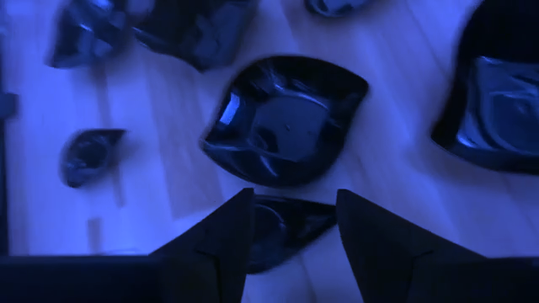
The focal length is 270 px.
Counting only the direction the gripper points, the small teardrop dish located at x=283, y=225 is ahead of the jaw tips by 42 millimeters.
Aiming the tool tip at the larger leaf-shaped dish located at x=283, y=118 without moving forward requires 2 millimeters to the left and 16 millimeters up.
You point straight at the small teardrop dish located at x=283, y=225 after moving 2 millimeters to the left and 43 millimeters down.
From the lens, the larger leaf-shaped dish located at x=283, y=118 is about 170 millimeters away.
